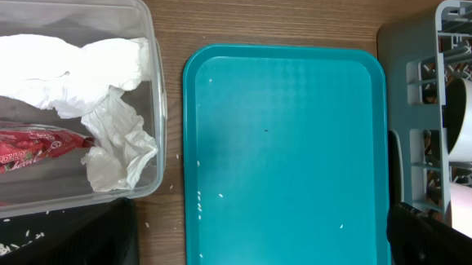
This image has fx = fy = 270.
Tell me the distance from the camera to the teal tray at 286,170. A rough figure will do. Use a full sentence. In camera coordinates, the teal tray at 286,170 has a depth of 384 millimeters.
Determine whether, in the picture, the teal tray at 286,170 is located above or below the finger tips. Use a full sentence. In the picture, the teal tray at 286,170 is above the finger tips.
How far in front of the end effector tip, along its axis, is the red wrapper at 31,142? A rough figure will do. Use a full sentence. The gripper's remaining advance to be level with the red wrapper at 31,142 is 137 millimeters.
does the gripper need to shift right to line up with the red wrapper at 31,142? No
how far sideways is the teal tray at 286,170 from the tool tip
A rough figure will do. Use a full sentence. The left/right displacement of the teal tray at 286,170 relative to the tool tip is 35 millimeters to the right.
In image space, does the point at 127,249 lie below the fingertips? Yes.
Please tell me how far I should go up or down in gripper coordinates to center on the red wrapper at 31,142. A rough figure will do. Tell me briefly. The gripper should go 54 millimeters down.
